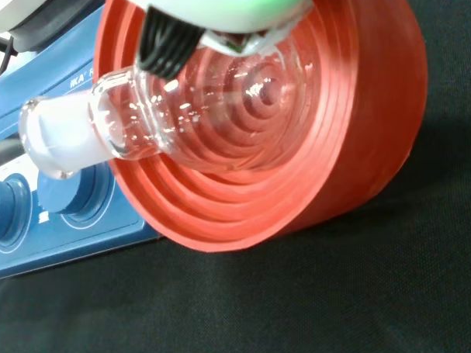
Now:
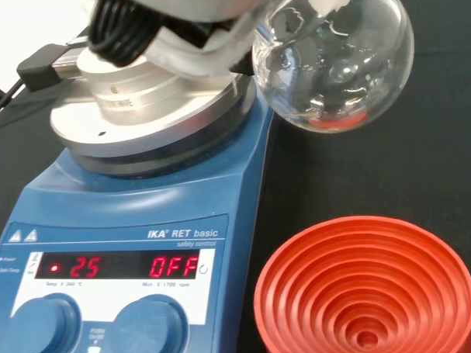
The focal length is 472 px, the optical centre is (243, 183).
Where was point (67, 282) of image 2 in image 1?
[15, 162]
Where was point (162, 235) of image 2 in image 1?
[81, 79]
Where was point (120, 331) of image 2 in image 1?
[44, 183]
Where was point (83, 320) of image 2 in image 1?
[31, 191]
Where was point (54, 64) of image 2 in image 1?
out of view
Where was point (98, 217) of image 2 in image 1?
[32, 89]
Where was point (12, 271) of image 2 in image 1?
out of view
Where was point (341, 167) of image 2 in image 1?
out of view
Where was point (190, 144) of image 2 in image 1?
out of view
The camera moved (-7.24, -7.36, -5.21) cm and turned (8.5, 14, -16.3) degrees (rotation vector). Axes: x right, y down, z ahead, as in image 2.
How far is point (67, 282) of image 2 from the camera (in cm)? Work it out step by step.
Match in image 1: (15, 162)
Lens distortion: small
With the camera's turn undone = (15, 162) rotated by (-8.5, -14, 16.3) degrees = (-138, 142)
Disparity in x = -138 − 67 = -205 px
Pixels from centre = -138 − 243 = -381 px
Depth = (focal length × move right − pixels from centre × move ahead) / disparity = (472 × (-7.24) − (-381) × (-5.21)) / (-205) = (-3417.28 − 1985.01) / (-205) = -5402.29 / (-205) = 26.4 cm
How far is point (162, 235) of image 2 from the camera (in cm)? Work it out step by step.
Match in image 1: (81, 79)
Lens distortion: small
With the camera's turn undone = (81, 79) rotated by (-8.5, -14, 16.3) degrees = (-23, 81)
Disparity in x = -23 − 162 = -185 px
Pixels from centre = -23 − 243 = -266 px
Depth = (focal length × move right − pixels from centre × move ahead) / disparity = (472 × (-7.24) − (-266) × (-5.21)) / (-185) = (-3417.28 − 1385.86) / (-185) = -4803.14 / (-185) = 26.0 cm
